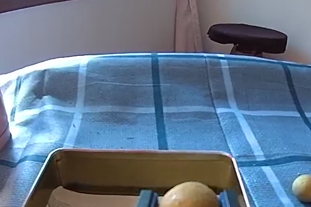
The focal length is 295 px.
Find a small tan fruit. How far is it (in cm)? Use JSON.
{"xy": [306, 188], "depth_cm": 24.7}
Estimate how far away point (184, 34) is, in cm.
239.4
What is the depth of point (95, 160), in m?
0.232
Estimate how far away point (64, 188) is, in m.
0.239
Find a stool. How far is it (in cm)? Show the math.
Pixel: (247, 39)
Endpoints: (207, 36), (287, 44)
Span in pixels = sqrt((287 - 207)^2 + (44 - 36)^2) = 80 px
Real span: about 58.1 cm
Distance from the camera = focal length * real span / span in pixels = 295 * 58.1 / 80 = 214.2 cm
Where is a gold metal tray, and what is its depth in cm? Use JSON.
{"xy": [144, 159], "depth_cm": 23.3}
